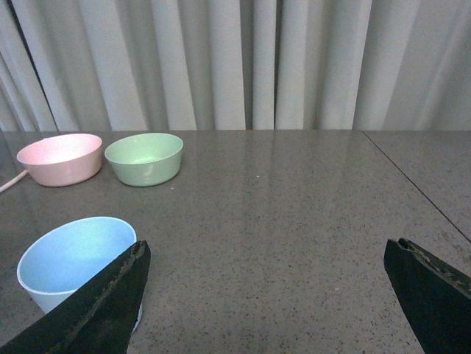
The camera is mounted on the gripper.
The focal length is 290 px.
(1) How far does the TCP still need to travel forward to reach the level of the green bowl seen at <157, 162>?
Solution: 29.7 cm
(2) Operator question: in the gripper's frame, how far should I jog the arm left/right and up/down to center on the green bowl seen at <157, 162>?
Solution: left 12.0 cm; down 11.7 cm
